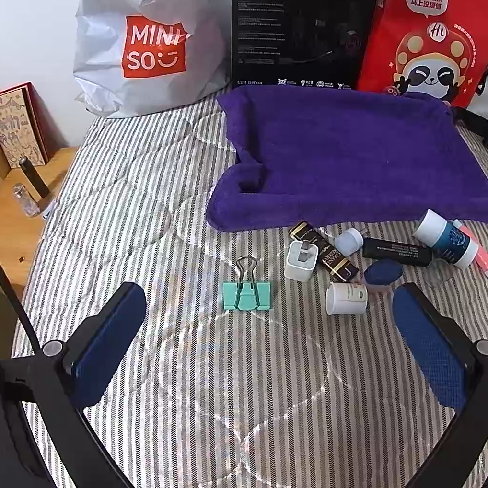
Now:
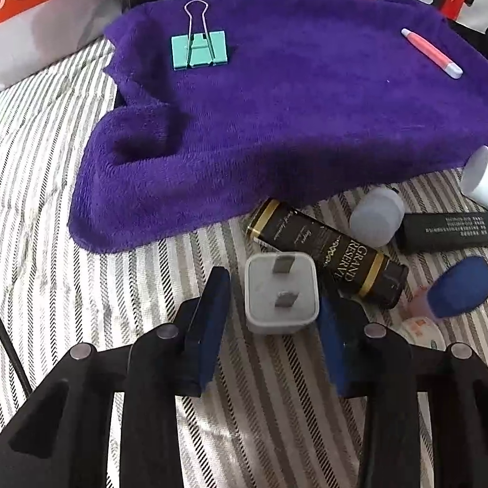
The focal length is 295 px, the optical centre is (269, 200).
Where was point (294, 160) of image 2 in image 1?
[316, 204]
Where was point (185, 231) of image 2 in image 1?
[261, 228]
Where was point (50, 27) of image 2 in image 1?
[180, 87]
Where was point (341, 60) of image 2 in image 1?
[361, 144]
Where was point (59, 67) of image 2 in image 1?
[180, 112]
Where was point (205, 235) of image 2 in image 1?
[271, 231]
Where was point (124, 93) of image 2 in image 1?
[240, 156]
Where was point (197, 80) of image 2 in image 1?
[276, 150]
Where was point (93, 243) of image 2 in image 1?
[217, 226]
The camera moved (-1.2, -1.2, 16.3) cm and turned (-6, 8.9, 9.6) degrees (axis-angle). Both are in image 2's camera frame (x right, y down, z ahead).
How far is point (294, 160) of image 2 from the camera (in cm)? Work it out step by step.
Match in image 1: (316, 204)
Lens distortion: small
Corrected for the turn = (316, 204) rotated by (6, -8.9, -9.6) degrees = (268, 169)
Shift in x = 268 - 294 = -26 px
Pixels from centre = 268 - 269 = -1 px
Depth = (focal length * move right - pixels from centre * move ahead) / shift = (295 * (-1.2) - (-1) * 16.3) / (-26) = (-354 - (-16.3)) / (-26) = -337.7 / (-26) = 13.0 cm
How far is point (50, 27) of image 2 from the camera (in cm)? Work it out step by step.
Match in image 1: (180, 87)
Lens distortion: too large to triangulate
Depth: about 17.5 cm
